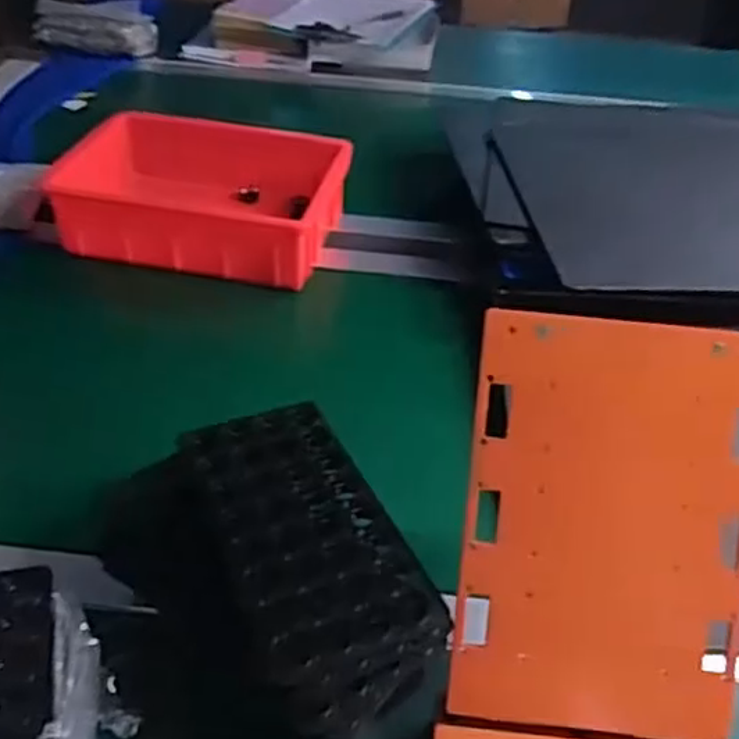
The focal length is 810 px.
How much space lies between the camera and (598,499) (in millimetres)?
452

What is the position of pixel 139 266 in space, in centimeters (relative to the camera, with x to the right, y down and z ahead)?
(-23.9, -10.8, 84.3)

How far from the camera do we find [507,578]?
46.0 cm

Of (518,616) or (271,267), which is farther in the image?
(271,267)

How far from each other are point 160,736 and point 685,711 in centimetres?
31.1

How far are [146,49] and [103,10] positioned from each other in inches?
3.09

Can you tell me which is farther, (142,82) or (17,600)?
(142,82)

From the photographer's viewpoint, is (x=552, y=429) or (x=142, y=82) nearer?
(x=552, y=429)

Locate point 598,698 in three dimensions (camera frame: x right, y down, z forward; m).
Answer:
(0.130, 0.187, 0.462)

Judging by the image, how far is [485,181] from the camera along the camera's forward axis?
2.789ft

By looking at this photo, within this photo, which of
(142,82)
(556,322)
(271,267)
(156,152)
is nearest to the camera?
(556,322)

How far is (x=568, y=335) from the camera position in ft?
1.455

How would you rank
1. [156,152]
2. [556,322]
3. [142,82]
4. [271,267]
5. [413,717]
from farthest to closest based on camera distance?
[142,82]
[156,152]
[271,267]
[413,717]
[556,322]

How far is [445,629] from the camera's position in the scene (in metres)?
0.465

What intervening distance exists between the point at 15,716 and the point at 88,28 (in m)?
1.082

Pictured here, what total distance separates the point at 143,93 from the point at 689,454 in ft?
3.421

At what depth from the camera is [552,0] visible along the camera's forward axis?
2.307 m

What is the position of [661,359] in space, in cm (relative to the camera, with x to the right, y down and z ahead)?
(16.1, -0.6, 44.5)

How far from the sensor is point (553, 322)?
17.50 inches

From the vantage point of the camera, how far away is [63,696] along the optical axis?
43.3 centimetres

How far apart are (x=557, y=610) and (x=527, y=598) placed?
0.018 metres

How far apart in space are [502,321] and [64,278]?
21.46 inches

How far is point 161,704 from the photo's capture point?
19.79 inches
